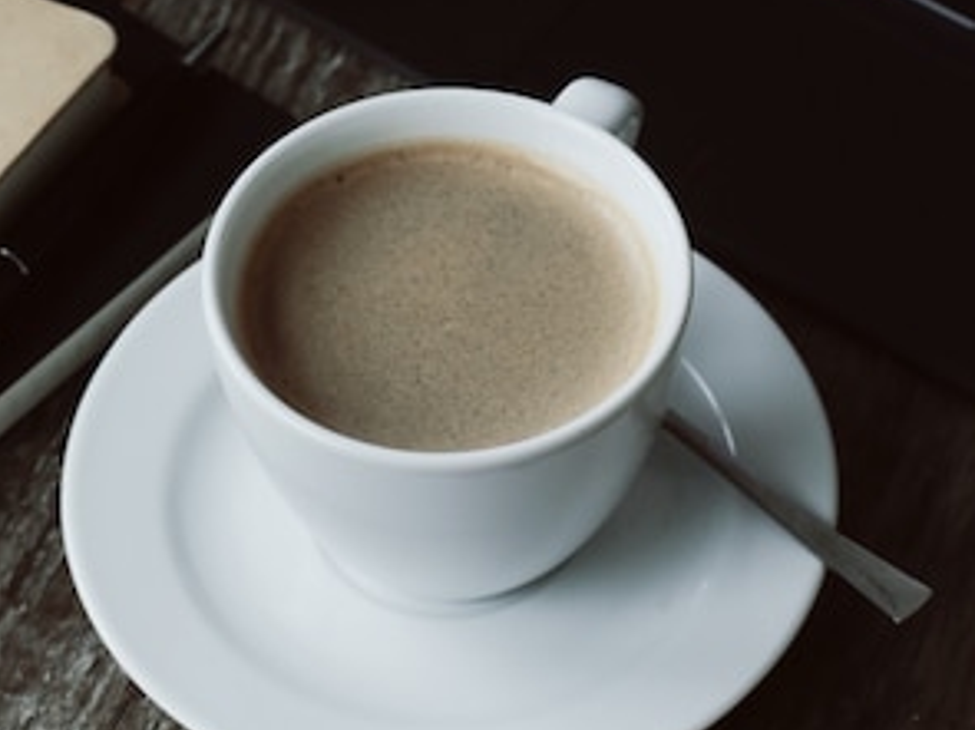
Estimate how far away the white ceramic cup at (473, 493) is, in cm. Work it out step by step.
Edge pixels: (447, 88), (447, 607)
Real span across the view: about 11.7 cm
Apparent span = 607 - 88 = 519 px
Focal length: about 2310 px
Depth = focal length * real span / apparent span = 2310 * 11.7 / 519 = 52.1 cm
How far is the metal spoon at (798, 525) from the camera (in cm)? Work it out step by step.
Edge pixels: (662, 426), (924, 607)
Real span across the view: about 7.5 cm
Apparent span = sqrt((924 - 662)^2 + (607 - 426)^2) = 318 px
Depth = focal length * real span / apparent span = 2310 * 7.5 / 318 = 54.5 cm
